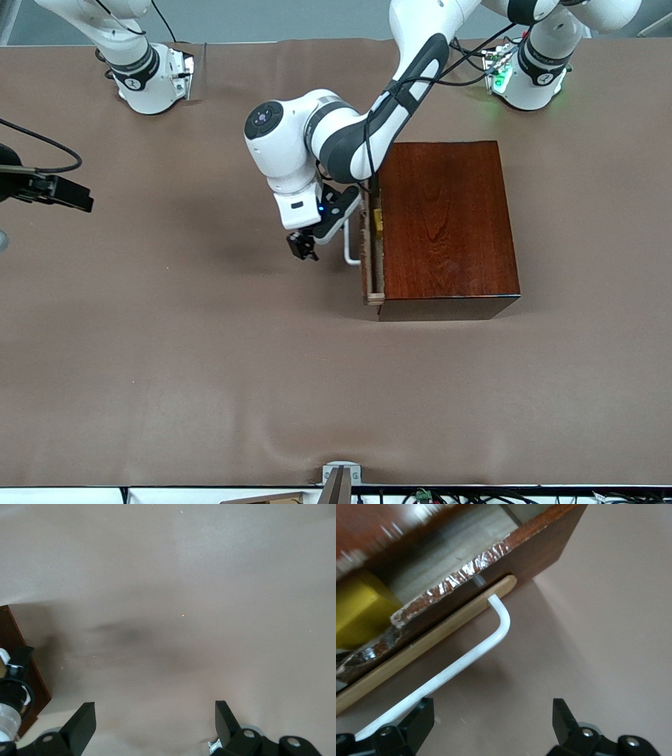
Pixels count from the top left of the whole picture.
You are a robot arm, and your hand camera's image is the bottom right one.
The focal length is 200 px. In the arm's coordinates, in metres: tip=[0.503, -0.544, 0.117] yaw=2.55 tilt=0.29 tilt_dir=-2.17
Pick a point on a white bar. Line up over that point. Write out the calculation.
White bar: at (470, 656)
Spot straight below the gripper: (498, 694)
Offset right in the picture ≈ -0.016 m
Offset up in the picture ≈ 0.042 m
Picture right, in the arm's axes = (cos(yaw), sin(yaw)) = (cos(2.55), sin(2.55)) = (-0.830, 0.558)
Picture up, in the arm's axes = (-sin(yaw), cos(yaw)) = (-0.558, -0.830)
Move = offset right * picture right + offset up * picture up = -0.016 * (-0.830, 0.558) + 0.042 * (-0.558, -0.830) = (-0.010, -0.044) m
Target = tip + move = (0.503, -0.544) + (-0.010, -0.044) = (0.493, -0.588) m
Distance to move = sqrt((-0.010)^2 + (-0.044)^2) = 0.045 m
Already lined up (within 0.02 m)? 0.045 >= 0.02, so no
